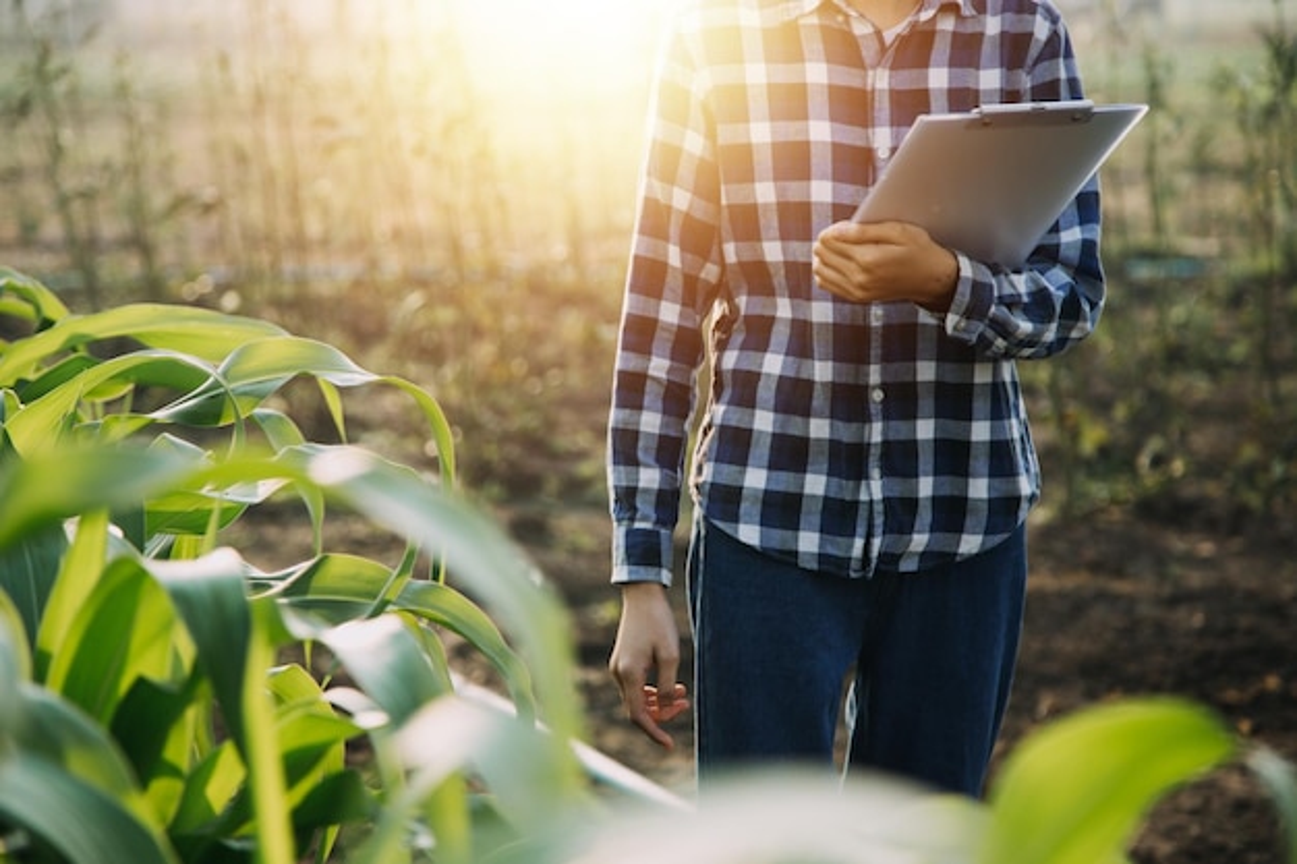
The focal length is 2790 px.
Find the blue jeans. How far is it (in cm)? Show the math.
Position in the image: (871, 637)
Edge pixels: (697, 653), (1012, 670)
Apparent span = √((1012 − 697)² + (670 − 653)²) = 315 px
Real span ≈ 32.0 cm
Distance from the camera = focal length × real span ÷ apparent span = 2790 × 32.0 ÷ 315 = 283.4 cm
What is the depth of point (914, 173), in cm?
262.2
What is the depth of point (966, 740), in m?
2.868
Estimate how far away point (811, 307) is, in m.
2.800
